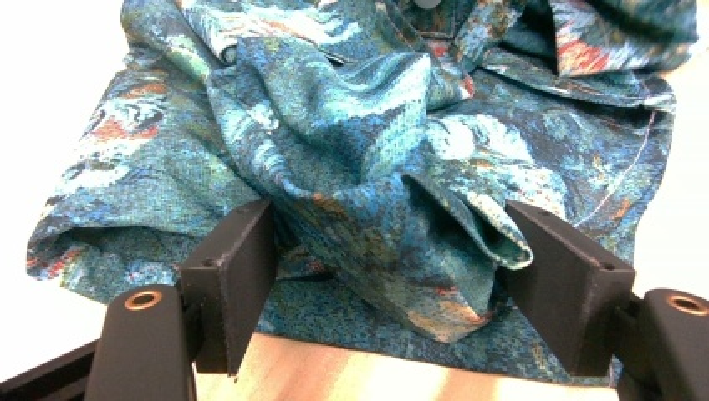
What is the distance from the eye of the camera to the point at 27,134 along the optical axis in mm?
127

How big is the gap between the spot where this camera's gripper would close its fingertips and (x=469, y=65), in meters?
0.068

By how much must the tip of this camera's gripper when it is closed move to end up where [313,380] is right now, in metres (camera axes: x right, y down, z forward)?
(-0.020, 0.039, -0.020)

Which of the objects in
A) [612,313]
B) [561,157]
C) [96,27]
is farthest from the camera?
[96,27]

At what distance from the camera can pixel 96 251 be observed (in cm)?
8.7

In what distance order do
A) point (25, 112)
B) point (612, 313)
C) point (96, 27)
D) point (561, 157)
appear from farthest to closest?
point (96, 27)
point (25, 112)
point (561, 157)
point (612, 313)

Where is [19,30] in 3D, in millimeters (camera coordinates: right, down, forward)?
(-143, -72, 154)

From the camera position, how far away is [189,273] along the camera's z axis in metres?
0.063

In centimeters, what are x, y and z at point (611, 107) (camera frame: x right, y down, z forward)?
(9.6, -3.5, 13.4)

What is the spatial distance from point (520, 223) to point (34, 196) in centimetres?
14.4

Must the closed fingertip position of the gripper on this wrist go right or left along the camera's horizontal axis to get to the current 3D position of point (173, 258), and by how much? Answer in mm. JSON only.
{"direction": "left", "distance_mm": 54}

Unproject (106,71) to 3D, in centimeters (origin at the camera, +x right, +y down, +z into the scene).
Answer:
(-10.0, -5.2, 14.5)

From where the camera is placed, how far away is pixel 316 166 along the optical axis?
0.286 ft

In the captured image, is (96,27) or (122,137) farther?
(96,27)

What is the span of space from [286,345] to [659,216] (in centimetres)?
11.6

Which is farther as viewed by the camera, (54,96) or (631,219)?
(54,96)

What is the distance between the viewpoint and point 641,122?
0.426 ft

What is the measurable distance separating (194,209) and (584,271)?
0.281 ft

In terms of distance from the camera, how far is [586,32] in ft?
0.433

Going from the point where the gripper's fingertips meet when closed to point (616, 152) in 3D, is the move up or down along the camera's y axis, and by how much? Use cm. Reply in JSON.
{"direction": "up", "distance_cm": 2.3}

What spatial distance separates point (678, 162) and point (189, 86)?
0.169 metres

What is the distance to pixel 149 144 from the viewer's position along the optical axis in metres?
0.096

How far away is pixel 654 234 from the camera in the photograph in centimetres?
10.6

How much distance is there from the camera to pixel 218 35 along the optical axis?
0.352 feet

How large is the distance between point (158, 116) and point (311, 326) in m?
0.072

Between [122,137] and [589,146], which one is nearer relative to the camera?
[122,137]
